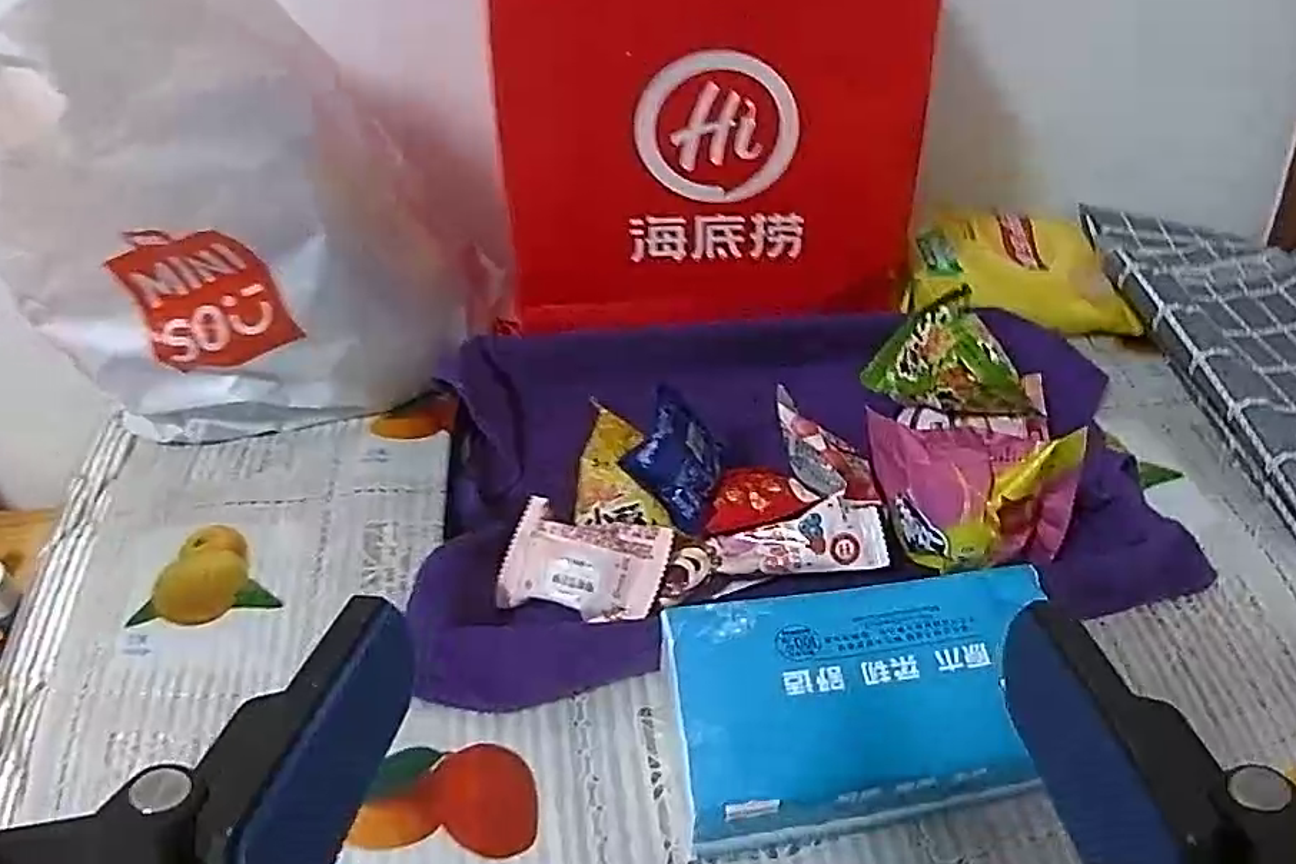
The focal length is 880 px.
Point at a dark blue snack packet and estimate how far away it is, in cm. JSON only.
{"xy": [680, 462], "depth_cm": 38.3}
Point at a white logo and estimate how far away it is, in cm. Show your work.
Location: (720, 132)
Endpoints: (634, 125), (798, 125)
Apparent size = 798 - 634 = 164 px
Real size ≈ 8.6 cm
Depth = focal length * real size / apparent size = 880 * 8.6 / 164 = 46.1 cm
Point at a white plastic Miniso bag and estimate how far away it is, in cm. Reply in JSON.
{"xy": [195, 210], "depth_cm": 35.7}
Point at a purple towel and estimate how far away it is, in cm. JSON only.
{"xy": [528, 391], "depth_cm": 49.7}
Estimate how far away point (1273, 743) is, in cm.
32.1
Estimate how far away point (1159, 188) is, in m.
0.66
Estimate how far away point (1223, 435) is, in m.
0.49
